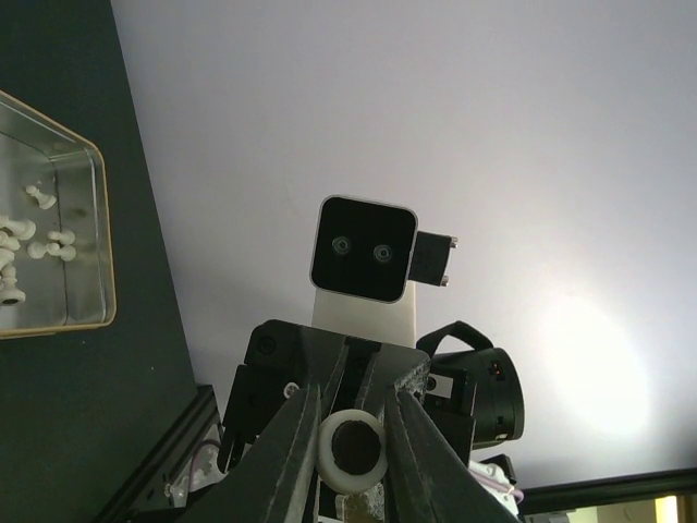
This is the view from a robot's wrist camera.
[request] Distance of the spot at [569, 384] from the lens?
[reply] 75.8 centimeters
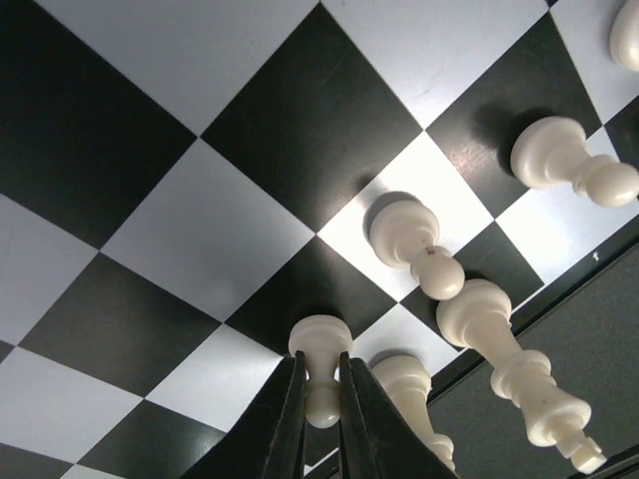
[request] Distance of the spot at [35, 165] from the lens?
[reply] 6.8 centimeters
